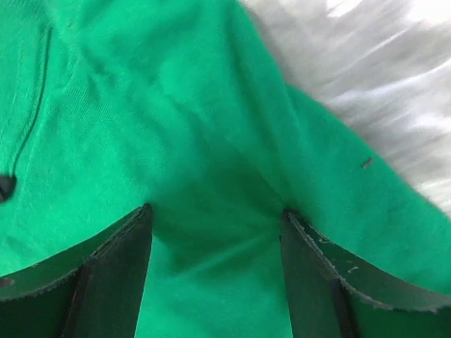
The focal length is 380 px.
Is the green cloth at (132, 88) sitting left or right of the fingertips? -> left
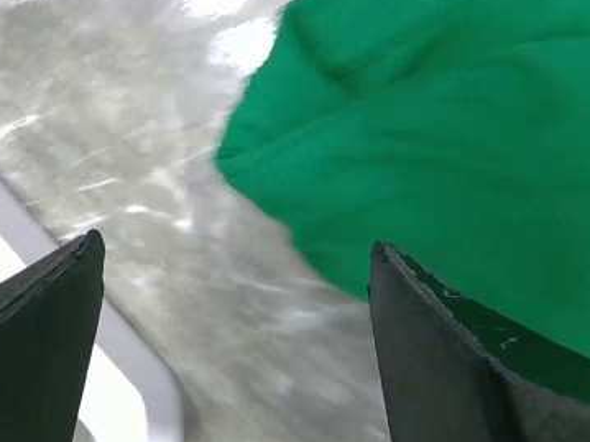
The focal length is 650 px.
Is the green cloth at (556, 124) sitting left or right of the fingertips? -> right
